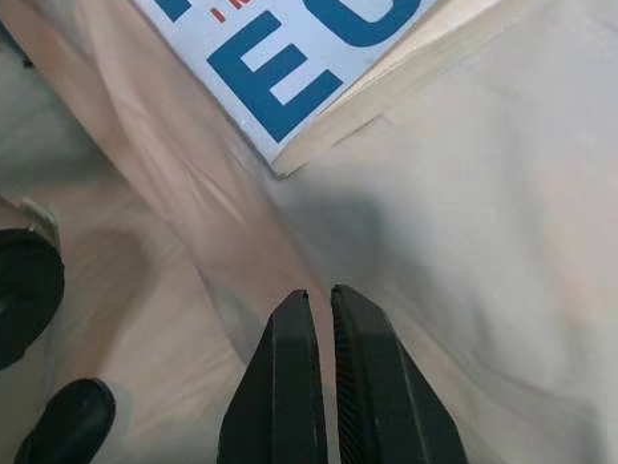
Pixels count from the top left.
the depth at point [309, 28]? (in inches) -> 6.1
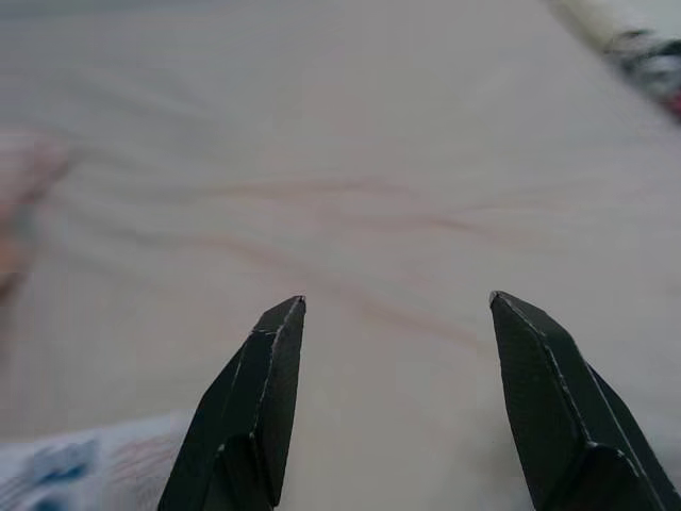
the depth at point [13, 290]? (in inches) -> 16.2
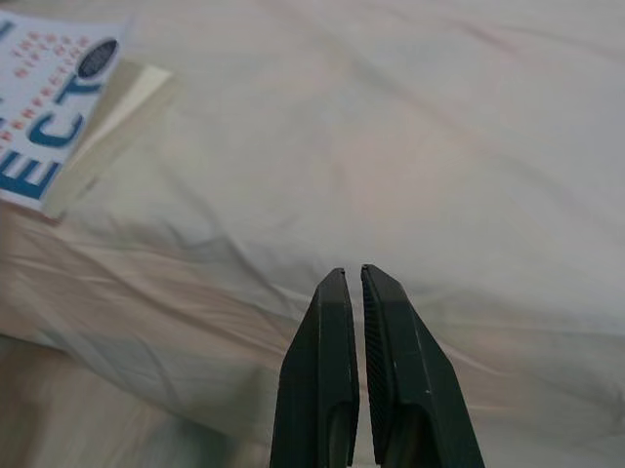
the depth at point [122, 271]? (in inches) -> 9.8
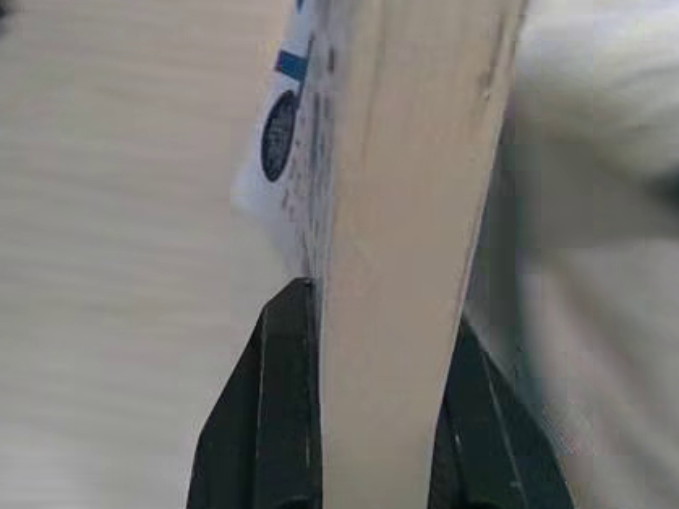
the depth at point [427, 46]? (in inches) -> 2.4
